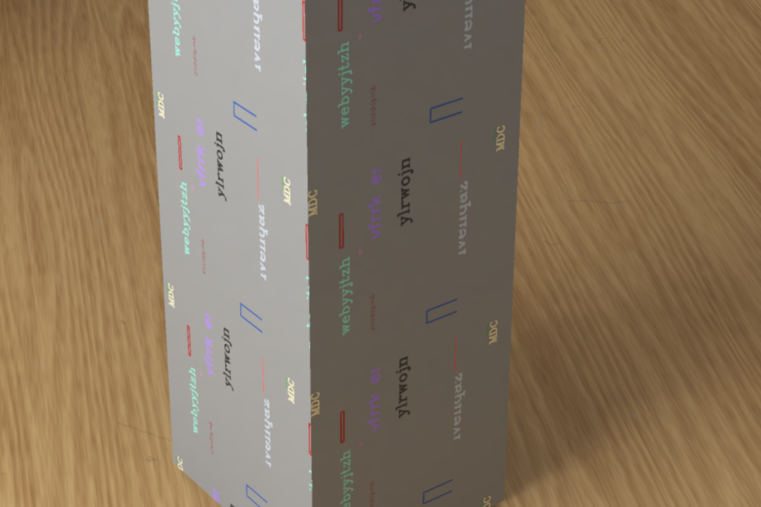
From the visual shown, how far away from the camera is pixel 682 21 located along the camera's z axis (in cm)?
93.7

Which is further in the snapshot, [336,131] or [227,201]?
[227,201]

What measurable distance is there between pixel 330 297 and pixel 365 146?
0.042 metres

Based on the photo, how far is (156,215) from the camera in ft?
2.569

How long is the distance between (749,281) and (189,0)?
273 mm

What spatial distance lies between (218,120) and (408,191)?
54 millimetres

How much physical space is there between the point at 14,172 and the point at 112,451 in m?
0.192

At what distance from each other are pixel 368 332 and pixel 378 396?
2.2 centimetres

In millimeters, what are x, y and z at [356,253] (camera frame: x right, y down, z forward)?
(-6, 0, 551)

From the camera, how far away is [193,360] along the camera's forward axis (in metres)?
0.614

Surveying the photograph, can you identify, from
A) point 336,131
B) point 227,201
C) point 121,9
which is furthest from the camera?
point 121,9

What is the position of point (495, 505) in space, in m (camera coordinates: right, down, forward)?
(0.034, 0.075, 0.631)

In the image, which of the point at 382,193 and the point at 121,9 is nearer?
the point at 382,193

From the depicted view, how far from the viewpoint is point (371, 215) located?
549 mm

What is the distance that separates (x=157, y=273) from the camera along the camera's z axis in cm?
74.6

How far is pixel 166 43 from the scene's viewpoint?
56.9 cm

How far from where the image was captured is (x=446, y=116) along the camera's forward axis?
0.550 m

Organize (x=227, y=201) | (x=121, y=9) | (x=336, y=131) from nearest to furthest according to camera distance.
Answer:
(x=336, y=131), (x=227, y=201), (x=121, y=9)

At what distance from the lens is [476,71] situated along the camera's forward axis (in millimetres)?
550

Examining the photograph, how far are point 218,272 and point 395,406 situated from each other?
2.42 inches

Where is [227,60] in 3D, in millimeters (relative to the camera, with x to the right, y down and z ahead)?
(-39, -50, 545)

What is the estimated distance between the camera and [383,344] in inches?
22.50
